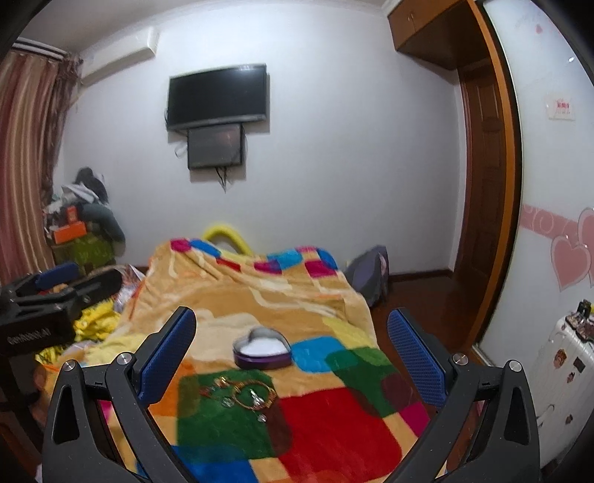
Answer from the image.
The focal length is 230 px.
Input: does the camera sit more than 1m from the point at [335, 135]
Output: yes
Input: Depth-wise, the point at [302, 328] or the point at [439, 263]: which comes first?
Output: the point at [302, 328]
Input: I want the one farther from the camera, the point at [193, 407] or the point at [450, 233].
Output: the point at [450, 233]
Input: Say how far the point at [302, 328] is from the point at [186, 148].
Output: 1.52m
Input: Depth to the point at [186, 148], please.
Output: 1.43m
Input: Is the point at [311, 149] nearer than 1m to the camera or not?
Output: no
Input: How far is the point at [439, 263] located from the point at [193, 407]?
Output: 2.26m
